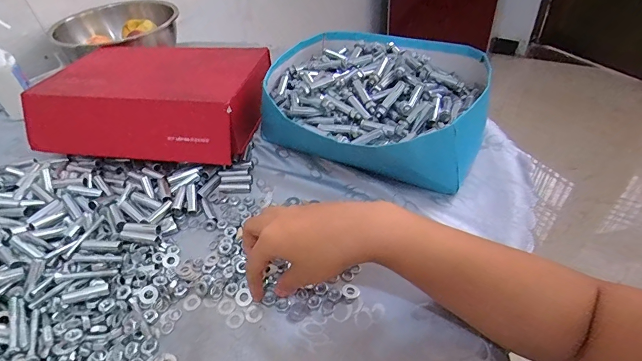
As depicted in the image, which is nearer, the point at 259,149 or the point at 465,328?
the point at 465,328

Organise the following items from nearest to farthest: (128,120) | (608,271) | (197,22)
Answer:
(128,120), (197,22), (608,271)

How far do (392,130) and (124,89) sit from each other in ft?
1.160

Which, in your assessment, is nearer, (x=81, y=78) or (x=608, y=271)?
(x=81, y=78)

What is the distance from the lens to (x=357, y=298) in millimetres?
347

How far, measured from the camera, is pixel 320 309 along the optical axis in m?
0.340

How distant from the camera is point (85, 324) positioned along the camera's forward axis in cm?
32.7

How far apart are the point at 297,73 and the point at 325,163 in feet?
0.498

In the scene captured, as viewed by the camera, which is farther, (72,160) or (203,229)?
(72,160)

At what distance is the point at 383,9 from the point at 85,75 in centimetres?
178.2

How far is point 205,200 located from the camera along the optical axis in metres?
0.450

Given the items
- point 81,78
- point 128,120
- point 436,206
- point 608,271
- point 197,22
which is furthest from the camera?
point 608,271

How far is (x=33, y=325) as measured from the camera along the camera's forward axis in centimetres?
32.4

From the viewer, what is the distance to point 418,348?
1.018 ft

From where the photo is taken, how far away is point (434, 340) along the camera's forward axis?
31.4 centimetres

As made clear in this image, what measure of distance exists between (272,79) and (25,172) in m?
0.357

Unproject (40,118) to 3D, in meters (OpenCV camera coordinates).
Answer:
(-0.378, -0.084, 0.493)

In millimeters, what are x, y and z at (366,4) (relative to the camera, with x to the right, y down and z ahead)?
(239, -921, 1916)

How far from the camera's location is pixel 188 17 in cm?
102.2

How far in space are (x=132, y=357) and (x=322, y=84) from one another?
35.5cm

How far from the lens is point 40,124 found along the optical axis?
1.631 feet

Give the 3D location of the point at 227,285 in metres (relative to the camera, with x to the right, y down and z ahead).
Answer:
(-0.092, 0.103, 0.361)

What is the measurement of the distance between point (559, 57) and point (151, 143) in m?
2.459
